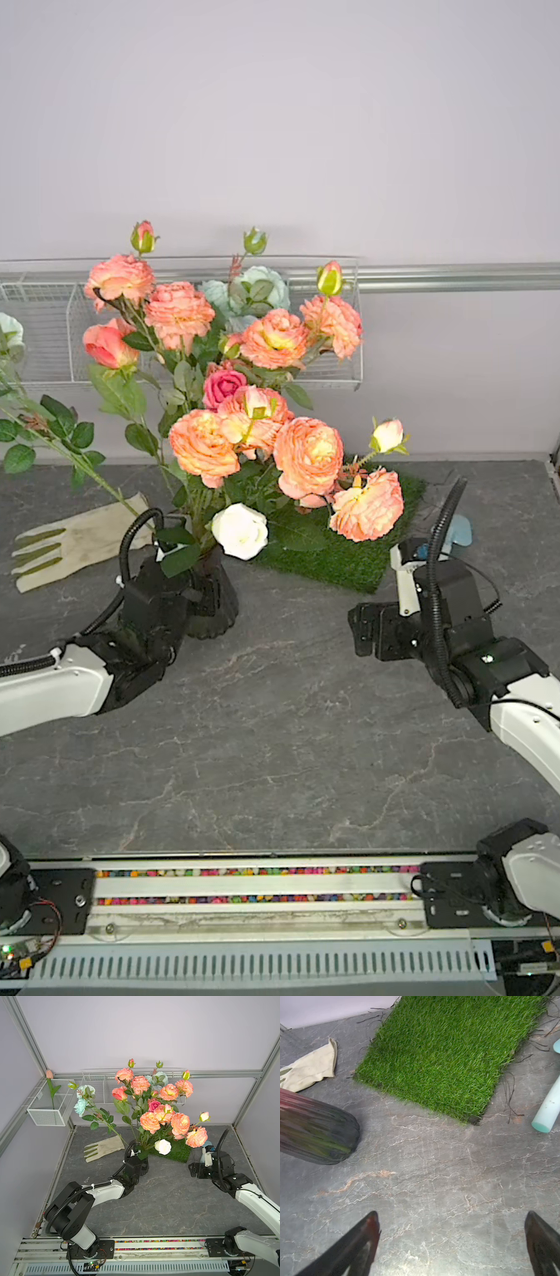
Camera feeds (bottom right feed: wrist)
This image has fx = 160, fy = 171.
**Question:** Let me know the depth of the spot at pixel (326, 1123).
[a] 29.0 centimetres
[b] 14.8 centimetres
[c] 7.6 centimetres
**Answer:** a

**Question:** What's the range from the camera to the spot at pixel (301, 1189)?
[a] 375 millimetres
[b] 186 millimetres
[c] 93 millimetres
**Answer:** a

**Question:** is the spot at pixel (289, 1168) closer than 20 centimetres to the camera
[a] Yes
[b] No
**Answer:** b

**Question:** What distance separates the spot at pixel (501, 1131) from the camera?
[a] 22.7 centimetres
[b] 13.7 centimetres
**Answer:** a

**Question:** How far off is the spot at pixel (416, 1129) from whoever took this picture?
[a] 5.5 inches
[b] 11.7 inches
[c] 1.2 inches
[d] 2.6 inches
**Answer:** b

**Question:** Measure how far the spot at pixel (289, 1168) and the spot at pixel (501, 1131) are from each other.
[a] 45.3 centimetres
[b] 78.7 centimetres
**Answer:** a

